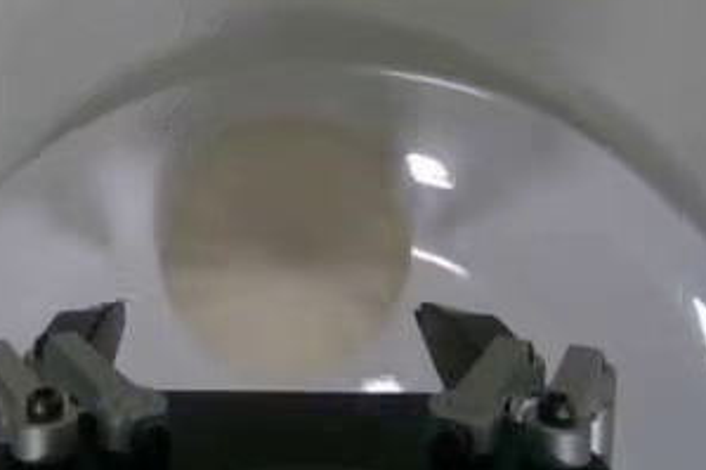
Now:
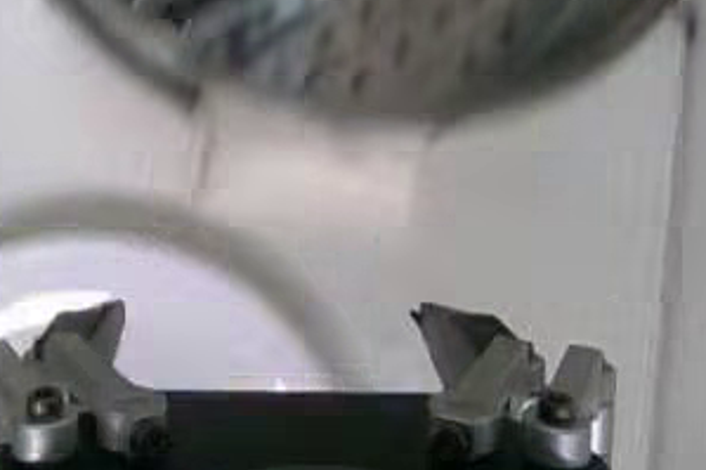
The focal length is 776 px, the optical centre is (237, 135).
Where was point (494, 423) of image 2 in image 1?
on the gripper
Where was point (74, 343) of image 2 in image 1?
on the gripper
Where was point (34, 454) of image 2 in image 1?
on the gripper
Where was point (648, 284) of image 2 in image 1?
out of view
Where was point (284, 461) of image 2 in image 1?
on the gripper
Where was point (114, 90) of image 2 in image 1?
out of view
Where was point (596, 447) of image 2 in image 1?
on the gripper
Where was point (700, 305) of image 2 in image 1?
out of view
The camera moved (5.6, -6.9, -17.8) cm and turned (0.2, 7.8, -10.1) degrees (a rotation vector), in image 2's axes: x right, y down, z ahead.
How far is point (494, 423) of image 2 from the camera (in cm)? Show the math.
Same point in image 1: it moves with the camera, so can't triangulate
Estimated depth ≈ 15.0 cm
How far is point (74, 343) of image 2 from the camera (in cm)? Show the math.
Same point in image 1: it moves with the camera, so can't triangulate
Estimated depth ≈ 18.0 cm
